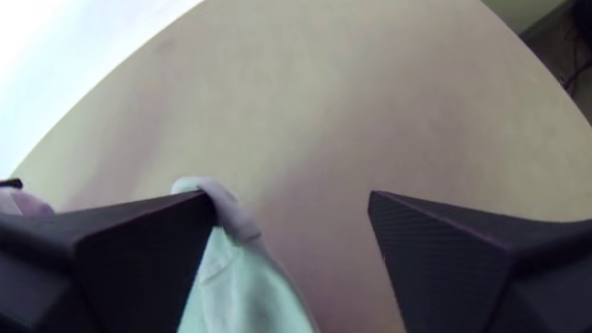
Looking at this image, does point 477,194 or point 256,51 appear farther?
point 256,51

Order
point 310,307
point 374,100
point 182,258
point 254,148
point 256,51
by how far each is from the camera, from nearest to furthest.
point 182,258, point 310,307, point 374,100, point 254,148, point 256,51

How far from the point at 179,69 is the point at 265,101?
0.438 ft

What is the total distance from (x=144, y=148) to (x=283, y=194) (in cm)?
17.4

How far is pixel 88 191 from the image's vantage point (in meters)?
0.332

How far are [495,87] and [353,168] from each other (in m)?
0.122

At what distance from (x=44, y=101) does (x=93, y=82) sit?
0.359 ft

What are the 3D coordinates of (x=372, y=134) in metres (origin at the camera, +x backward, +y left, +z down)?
(-0.222, -0.055, -0.022)

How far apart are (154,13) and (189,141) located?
235mm

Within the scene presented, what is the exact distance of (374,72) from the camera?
235 mm

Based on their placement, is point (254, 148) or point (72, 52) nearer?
point (254, 148)

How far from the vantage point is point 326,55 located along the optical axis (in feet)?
0.845

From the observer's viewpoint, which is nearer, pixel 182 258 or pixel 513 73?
pixel 182 258

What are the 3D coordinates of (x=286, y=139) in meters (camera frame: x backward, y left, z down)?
(-0.248, 0.007, -0.021)

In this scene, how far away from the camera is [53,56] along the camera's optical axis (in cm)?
35.6

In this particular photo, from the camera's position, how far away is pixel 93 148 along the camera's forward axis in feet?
1.167

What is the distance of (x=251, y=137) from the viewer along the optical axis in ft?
0.858

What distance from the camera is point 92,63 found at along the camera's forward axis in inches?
15.72

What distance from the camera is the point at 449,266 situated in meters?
0.066

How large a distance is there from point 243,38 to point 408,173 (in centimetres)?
21.3

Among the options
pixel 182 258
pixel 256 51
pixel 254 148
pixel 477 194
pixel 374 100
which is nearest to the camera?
pixel 182 258

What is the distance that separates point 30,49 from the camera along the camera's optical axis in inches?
12.81

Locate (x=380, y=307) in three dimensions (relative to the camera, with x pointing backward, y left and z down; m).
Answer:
(-0.186, -0.054, 0.094)
